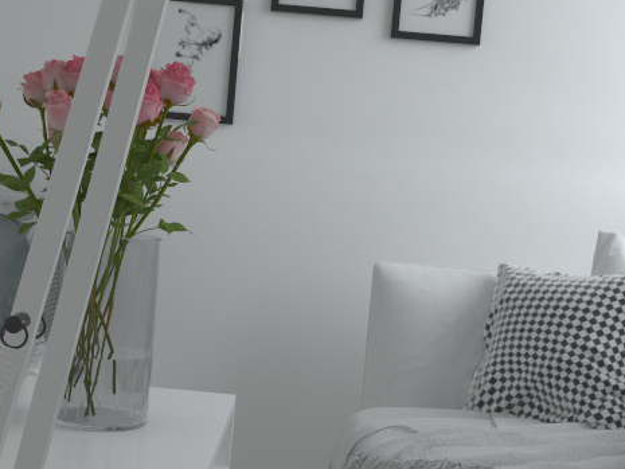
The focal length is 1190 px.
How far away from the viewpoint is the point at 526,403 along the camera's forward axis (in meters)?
2.47

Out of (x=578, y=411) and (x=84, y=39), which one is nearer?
(x=578, y=411)

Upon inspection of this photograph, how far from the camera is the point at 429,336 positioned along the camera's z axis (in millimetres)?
2654

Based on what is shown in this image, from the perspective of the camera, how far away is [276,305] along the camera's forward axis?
9.73 ft

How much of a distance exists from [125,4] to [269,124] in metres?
2.55

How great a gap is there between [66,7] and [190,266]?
71cm

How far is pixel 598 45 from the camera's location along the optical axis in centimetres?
293

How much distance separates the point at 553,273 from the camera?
103 inches

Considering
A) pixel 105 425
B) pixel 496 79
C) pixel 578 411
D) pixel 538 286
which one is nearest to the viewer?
pixel 105 425

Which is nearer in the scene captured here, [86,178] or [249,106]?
[86,178]

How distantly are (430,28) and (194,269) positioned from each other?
829 mm

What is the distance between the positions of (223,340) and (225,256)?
0.70 feet

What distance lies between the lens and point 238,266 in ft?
9.72

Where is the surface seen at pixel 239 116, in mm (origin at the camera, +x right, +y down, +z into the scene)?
(-180, -292, 2945)

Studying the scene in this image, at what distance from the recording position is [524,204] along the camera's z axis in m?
2.95

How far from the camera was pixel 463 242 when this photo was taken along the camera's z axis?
296cm

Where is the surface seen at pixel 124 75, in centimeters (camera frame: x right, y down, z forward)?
(-6, -5, 40)

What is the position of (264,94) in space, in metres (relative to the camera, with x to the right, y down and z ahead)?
(-0.12, -0.34, 2.94)

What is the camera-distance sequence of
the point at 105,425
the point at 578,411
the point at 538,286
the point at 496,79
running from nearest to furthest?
the point at 105,425, the point at 578,411, the point at 538,286, the point at 496,79

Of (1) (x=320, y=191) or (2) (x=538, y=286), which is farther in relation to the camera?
(1) (x=320, y=191)

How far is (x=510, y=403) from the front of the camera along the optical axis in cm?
248

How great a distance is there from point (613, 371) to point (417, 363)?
1.54 ft

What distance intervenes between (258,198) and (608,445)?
1148 millimetres
